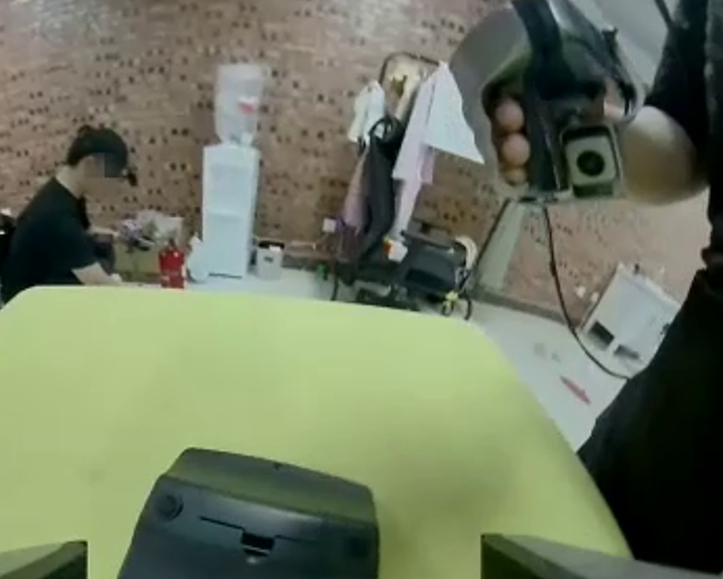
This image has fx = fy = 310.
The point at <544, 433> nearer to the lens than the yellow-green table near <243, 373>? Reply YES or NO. NO.
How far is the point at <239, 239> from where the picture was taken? 1.97m.
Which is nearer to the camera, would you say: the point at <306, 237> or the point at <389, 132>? The point at <389, 132>.
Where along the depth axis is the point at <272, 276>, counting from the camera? 2.14m.
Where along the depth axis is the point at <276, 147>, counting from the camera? 2.13m.
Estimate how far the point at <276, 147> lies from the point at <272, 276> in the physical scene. 0.89m.
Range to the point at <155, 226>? 1.84m.
